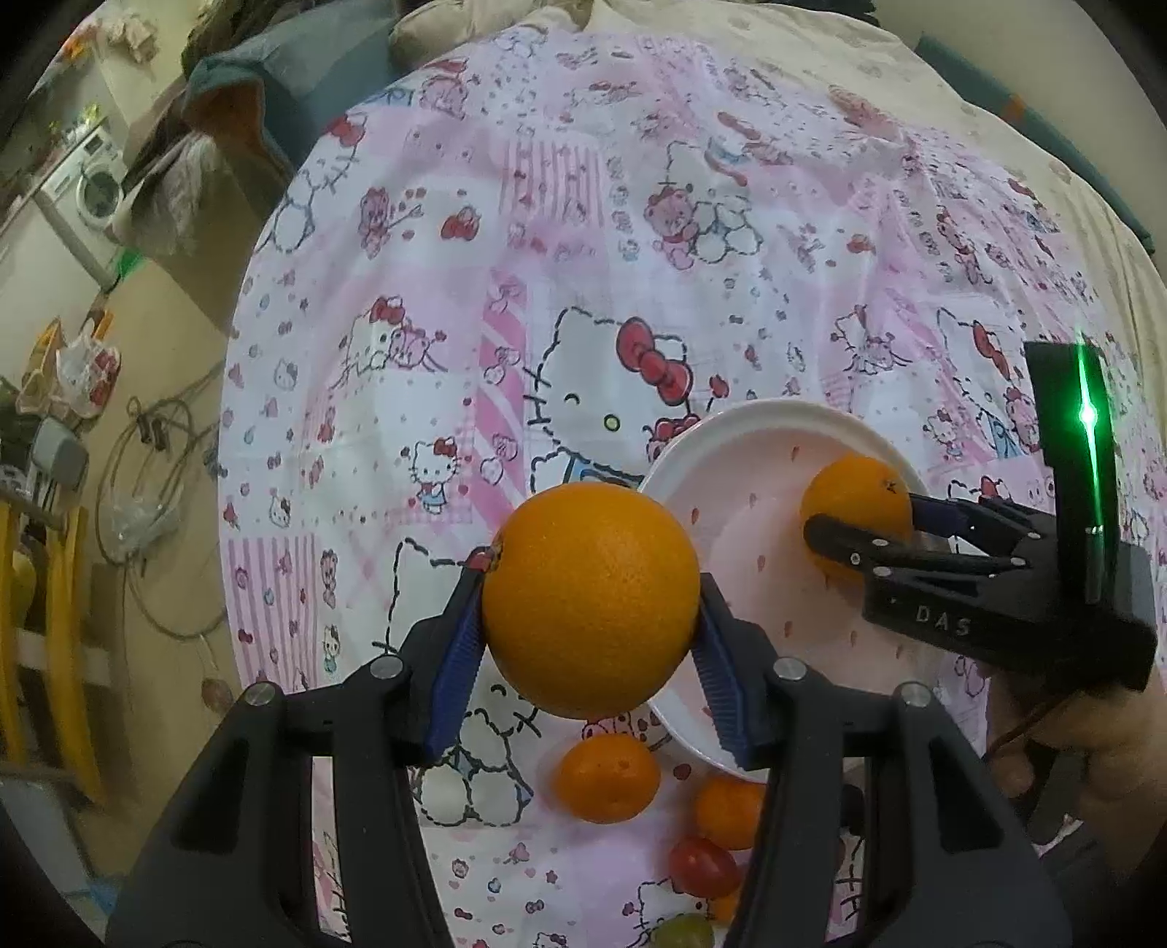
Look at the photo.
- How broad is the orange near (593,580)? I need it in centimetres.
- Maybe 5.0 centimetres.
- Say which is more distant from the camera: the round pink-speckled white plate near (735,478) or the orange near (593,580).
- The round pink-speckled white plate is further.
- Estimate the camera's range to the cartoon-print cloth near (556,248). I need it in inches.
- The depth is 11.1 inches.
